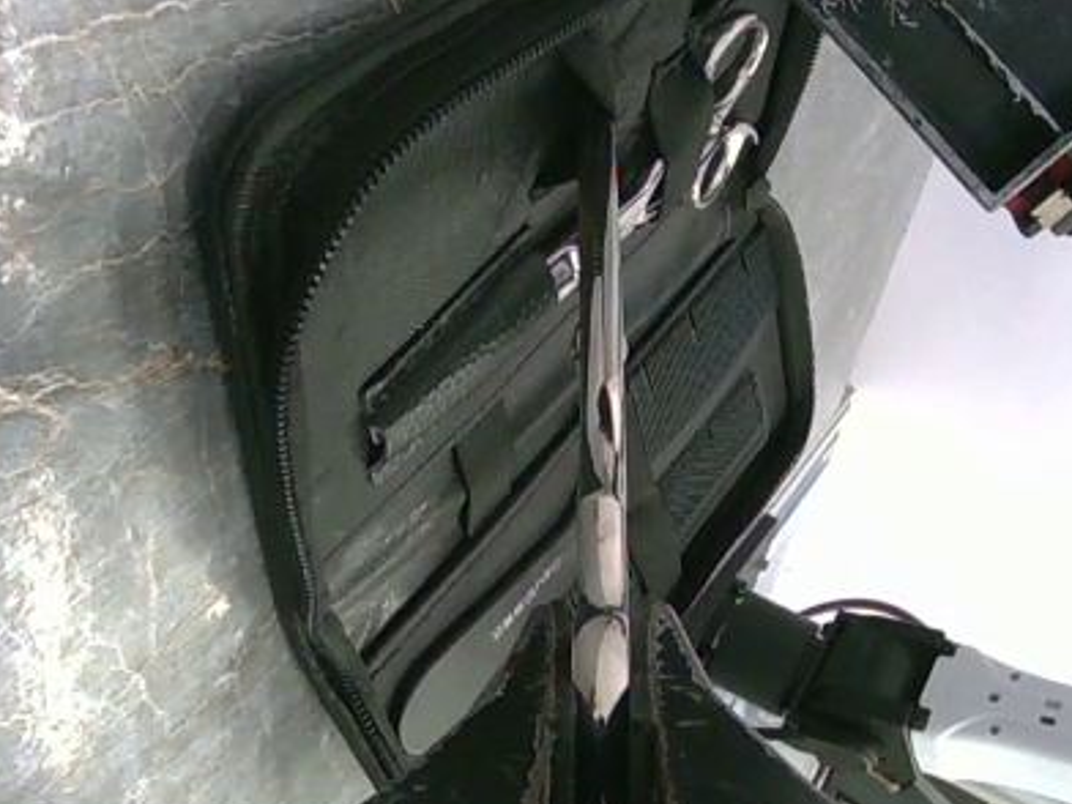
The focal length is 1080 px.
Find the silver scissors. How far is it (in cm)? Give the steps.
Pixel: (742, 47)
Edges: (721, 192), (741, 16)
Span in the image = sqrt((741 - 721)^2 + (192 - 16)^2) = 177 px
Real span: about 4.8 cm
Depth = focal length * real span / span in the image = 1080 * 4.8 / 177 = 29.3 cm
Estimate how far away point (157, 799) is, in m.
0.194
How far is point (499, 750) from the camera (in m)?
0.089
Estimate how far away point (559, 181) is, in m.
0.215
